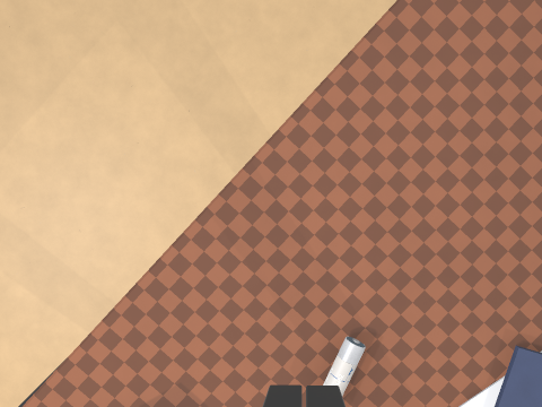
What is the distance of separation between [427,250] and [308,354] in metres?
0.13

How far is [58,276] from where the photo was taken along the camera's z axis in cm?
126.4

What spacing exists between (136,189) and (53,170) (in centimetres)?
18.9

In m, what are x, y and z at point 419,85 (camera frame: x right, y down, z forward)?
(0.121, -0.096, 0.434)

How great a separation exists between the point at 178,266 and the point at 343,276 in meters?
0.14

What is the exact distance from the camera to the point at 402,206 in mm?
444

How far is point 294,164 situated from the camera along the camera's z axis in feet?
1.45

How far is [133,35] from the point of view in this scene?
120.9 centimetres

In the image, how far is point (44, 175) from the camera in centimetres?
124.1

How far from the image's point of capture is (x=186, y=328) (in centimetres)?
45.6

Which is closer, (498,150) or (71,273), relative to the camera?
(498,150)

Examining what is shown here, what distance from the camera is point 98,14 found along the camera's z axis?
1.21 metres

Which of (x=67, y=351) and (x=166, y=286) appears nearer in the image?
(x=166, y=286)

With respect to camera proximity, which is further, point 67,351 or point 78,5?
point 67,351

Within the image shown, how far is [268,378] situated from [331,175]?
0.591 feet

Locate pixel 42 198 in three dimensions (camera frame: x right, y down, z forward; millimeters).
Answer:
(-519, -11, 1246)

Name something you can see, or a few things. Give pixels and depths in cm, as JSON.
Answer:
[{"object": "battery", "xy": [344, 363], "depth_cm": 43.9}]

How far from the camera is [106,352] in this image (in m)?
0.46
